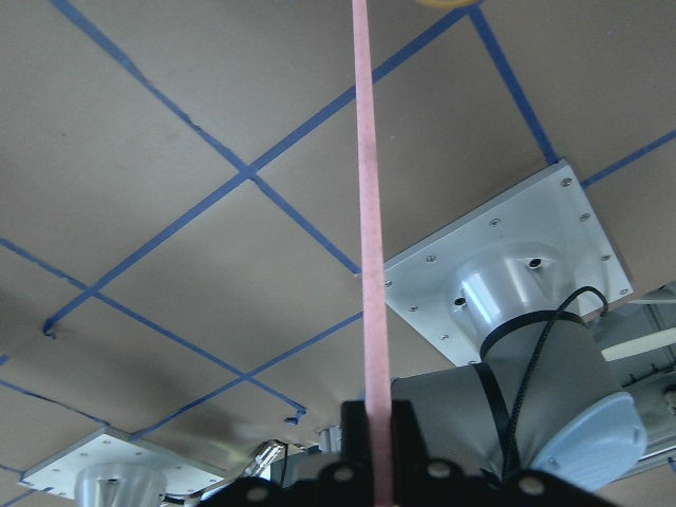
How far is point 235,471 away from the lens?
914mm

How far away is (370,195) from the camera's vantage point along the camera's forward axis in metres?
0.18

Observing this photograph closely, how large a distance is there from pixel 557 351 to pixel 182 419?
22.58 inches

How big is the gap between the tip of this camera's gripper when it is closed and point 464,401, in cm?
32.2

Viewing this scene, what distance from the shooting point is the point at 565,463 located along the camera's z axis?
1.323 ft

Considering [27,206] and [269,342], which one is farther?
[269,342]

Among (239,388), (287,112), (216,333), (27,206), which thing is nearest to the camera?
(287,112)

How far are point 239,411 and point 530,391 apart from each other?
481 millimetres

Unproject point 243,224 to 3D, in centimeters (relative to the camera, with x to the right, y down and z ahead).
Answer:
(-10.5, -2.7, 50.9)

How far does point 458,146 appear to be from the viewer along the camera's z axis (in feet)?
1.54

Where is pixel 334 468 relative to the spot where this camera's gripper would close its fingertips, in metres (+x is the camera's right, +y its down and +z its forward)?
(-0.013, -0.009, -0.045)

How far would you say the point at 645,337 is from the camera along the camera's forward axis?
3.744ft

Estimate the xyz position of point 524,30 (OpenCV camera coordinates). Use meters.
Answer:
(0.148, -0.181, 0.400)

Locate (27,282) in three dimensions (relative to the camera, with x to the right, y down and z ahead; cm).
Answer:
(-34.8, 3.5, 53.6)

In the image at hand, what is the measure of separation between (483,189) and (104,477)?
29.63 inches

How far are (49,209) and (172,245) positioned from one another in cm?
11.9

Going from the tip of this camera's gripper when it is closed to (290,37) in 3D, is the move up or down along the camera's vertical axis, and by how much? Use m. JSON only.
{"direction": "up", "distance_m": 0.228}

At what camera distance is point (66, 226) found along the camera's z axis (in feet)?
1.60

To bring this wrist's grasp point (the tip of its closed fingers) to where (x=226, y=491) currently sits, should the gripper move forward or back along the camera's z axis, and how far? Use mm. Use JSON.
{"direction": "back", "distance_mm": 55}

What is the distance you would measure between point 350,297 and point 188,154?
0.862ft

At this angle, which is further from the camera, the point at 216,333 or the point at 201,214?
the point at 216,333

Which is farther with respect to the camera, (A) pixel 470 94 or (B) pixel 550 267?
(B) pixel 550 267

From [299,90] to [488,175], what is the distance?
21.2 cm

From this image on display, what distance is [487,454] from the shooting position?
1.408ft

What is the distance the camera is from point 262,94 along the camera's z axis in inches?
16.33

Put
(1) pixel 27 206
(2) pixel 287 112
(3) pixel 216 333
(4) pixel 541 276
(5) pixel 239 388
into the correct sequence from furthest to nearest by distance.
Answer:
(5) pixel 239 388
(3) pixel 216 333
(4) pixel 541 276
(1) pixel 27 206
(2) pixel 287 112

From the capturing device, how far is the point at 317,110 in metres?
0.43
